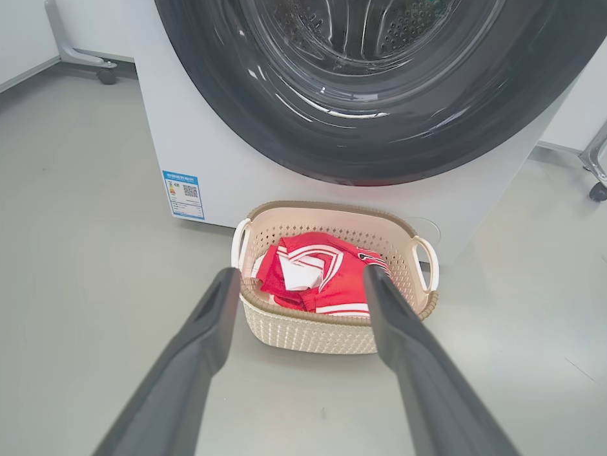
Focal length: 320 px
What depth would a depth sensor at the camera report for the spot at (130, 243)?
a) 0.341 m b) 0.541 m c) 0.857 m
b
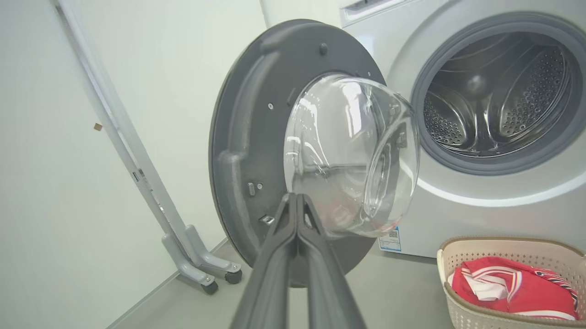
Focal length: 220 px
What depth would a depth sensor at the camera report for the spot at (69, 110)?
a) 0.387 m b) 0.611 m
b
